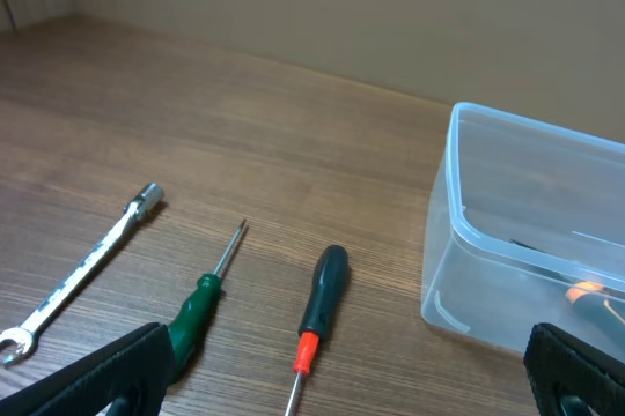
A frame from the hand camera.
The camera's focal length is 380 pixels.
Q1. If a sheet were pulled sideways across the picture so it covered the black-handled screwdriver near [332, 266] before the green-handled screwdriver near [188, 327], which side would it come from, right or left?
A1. right

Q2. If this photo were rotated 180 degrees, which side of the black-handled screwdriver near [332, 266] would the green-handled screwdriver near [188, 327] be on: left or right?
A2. right

